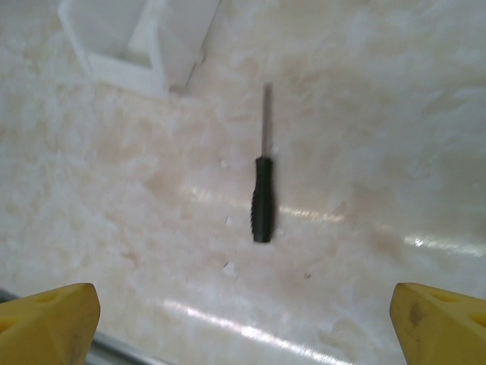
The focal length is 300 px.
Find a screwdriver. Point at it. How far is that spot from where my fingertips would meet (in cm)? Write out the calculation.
Where the fingertips would meet: at (245, 298), depth ≈ 9.3 cm
Screwdriver: at (263, 198), depth ≈ 25.5 cm
Forward = object depth - fingertip depth = 25.5 - 9.3 = 16.2 cm
Right of the fingertips ≈ 1.7 cm
Down from the fingertips ≈ -2.5 cm
Distance = sqrt(forward^2 + right^2 + down^2) = sqrt(16.2^2 + 1.7^2 + (-2.5)^2) = 16.5 cm
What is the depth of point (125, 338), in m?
0.300
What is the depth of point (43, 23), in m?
0.408
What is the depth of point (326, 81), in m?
0.263
